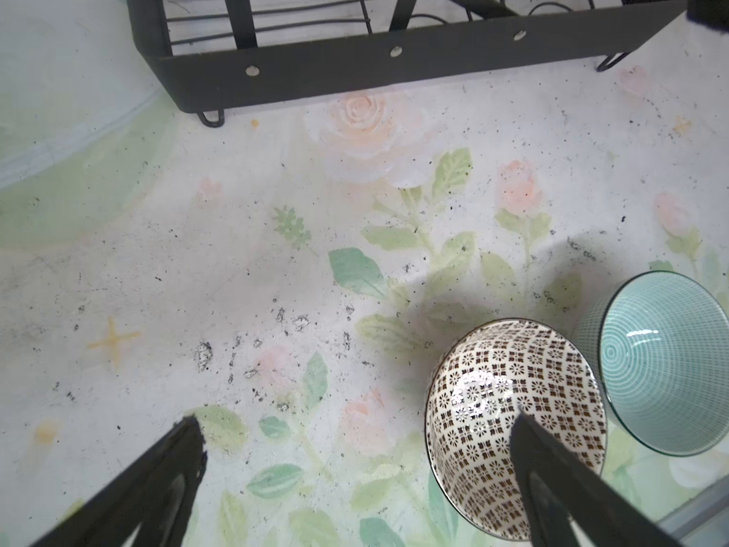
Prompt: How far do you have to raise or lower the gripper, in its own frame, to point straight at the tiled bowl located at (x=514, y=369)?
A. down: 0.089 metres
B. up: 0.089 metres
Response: A. down: 0.089 metres

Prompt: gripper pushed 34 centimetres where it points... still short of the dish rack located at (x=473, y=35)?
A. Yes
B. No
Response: B. No

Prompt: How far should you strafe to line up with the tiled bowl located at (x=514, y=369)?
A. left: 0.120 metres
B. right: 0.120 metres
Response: B. right: 0.120 metres

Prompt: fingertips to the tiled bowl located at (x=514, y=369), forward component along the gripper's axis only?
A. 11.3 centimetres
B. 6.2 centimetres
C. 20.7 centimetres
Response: A. 11.3 centimetres

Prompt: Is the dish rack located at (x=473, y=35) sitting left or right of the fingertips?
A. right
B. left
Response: A. right

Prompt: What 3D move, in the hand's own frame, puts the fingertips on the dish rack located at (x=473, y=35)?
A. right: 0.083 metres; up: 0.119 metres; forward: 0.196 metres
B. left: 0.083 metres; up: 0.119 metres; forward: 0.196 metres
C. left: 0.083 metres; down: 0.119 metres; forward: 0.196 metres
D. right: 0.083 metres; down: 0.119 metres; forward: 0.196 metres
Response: A. right: 0.083 metres; up: 0.119 metres; forward: 0.196 metres

